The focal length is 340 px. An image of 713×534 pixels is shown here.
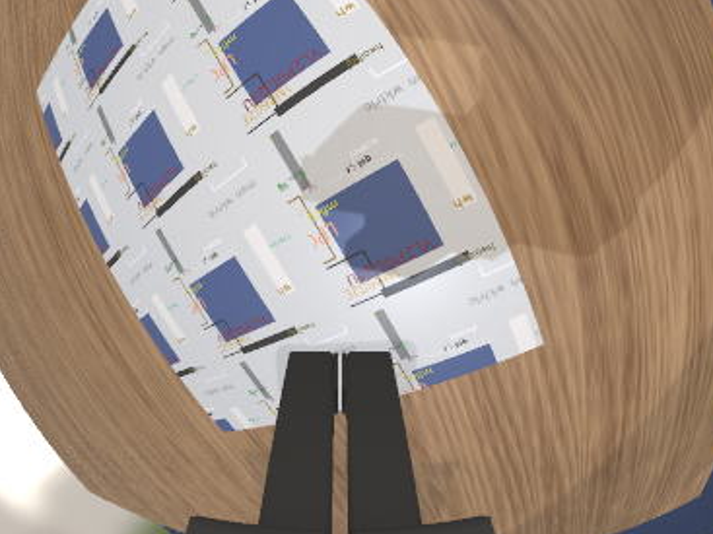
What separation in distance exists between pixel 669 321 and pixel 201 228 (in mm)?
234

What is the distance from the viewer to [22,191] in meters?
0.19

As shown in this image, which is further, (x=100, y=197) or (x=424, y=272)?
(x=100, y=197)

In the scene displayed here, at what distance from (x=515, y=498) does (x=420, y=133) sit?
0.742ft

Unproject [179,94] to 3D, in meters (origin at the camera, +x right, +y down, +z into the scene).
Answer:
(-0.082, -0.081, 0.130)

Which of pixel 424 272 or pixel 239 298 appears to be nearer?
pixel 424 272

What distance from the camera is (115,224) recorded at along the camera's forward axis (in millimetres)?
167

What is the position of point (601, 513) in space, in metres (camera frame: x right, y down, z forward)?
(0.193, 0.191, 0.167)

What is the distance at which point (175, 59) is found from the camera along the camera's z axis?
12.4 centimetres

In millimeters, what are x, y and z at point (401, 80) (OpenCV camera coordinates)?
(17, -68, 111)

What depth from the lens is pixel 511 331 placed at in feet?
0.44

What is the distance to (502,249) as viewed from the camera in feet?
0.41

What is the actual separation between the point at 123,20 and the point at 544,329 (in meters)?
0.26

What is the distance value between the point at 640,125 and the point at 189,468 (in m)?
0.40

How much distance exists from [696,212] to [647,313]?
5.1 cm

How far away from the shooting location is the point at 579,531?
17.9 centimetres

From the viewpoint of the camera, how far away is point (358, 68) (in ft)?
0.37

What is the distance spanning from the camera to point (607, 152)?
0.330 ft

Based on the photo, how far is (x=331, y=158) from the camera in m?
0.13

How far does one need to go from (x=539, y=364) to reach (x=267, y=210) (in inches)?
5.54
